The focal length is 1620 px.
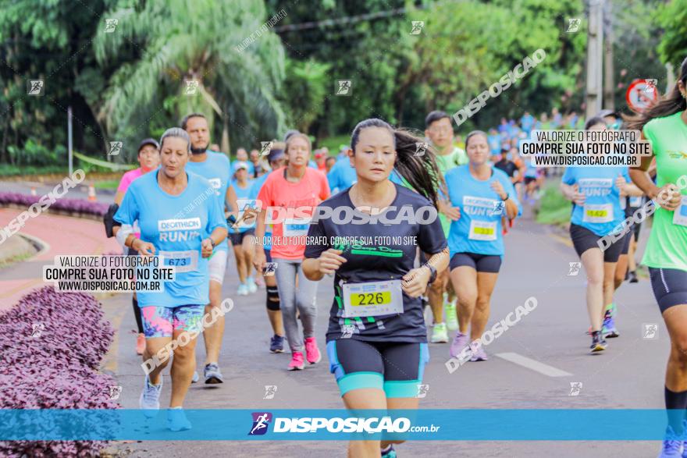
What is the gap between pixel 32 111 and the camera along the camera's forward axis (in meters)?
54.7

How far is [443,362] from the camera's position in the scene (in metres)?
13.6

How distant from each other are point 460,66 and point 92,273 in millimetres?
56916

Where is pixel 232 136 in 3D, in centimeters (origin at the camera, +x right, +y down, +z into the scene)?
(-317, -265, 4622)

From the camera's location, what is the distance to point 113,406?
8854 millimetres

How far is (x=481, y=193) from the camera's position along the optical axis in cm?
1358

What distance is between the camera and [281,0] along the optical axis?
60.2 metres

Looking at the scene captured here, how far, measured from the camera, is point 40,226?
34.1m

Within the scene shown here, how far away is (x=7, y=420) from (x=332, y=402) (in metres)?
3.64

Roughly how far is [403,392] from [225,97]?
3731cm

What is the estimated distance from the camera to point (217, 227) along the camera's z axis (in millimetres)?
10596

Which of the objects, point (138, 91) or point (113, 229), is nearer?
point (113, 229)

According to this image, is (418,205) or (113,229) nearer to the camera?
(418,205)

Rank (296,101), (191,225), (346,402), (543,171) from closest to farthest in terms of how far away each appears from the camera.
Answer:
(346,402) → (191,225) → (543,171) → (296,101)

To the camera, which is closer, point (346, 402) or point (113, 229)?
point (346, 402)

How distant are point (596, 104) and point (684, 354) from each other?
24.7 meters

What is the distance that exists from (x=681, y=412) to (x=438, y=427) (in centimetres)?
215

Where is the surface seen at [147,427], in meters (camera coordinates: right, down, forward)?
(-1.24, 1.26, 10.28)

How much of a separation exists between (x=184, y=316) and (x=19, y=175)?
43666 millimetres

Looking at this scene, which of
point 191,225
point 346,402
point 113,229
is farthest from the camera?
point 113,229

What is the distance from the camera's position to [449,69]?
73313mm

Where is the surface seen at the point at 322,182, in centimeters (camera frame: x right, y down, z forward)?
(-19, -40, 1406)

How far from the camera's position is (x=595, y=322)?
13966mm
